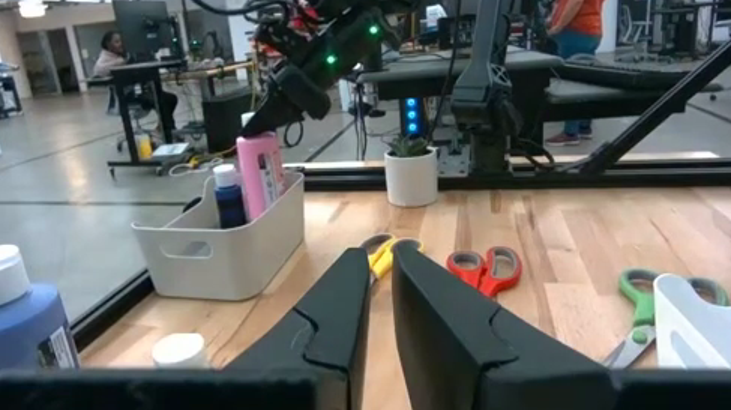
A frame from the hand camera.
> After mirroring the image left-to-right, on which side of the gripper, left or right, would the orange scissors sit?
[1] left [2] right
1
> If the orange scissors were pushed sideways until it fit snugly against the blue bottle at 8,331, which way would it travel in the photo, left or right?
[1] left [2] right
1
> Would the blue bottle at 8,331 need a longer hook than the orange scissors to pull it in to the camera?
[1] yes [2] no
2
